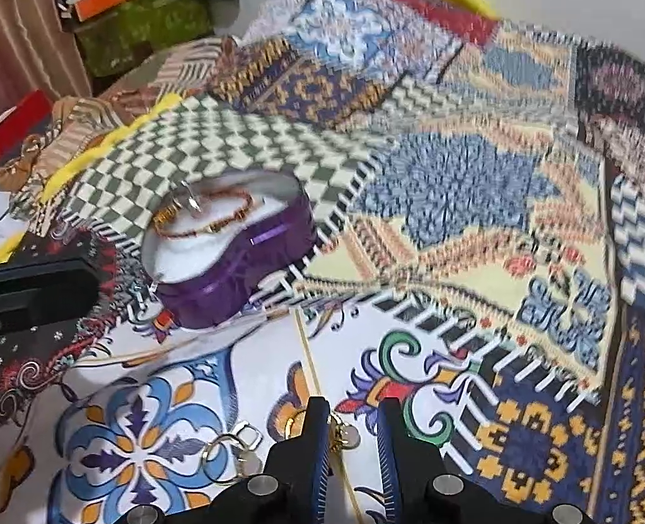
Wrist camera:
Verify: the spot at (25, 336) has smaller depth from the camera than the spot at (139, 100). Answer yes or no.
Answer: Yes
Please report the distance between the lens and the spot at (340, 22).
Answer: About 44.5 cm
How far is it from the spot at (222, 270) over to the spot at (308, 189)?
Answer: About 9.7 cm
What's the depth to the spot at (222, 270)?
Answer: About 18.2 cm
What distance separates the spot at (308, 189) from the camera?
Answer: About 25.5 cm
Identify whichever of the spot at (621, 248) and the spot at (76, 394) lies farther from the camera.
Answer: The spot at (621, 248)
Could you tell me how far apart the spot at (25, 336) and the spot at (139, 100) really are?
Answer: About 84.2 cm
